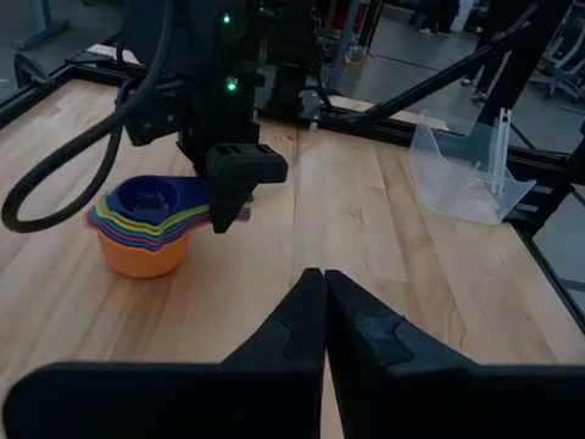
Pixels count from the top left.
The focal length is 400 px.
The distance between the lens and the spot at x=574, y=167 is 76.3 cm.
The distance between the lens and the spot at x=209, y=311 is 35.7 cm.
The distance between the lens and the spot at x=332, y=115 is 71.5 cm.
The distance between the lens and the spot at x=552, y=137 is 344.4 cm.
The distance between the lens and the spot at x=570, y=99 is 448.0 cm.
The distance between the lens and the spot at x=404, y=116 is 80.4 cm.
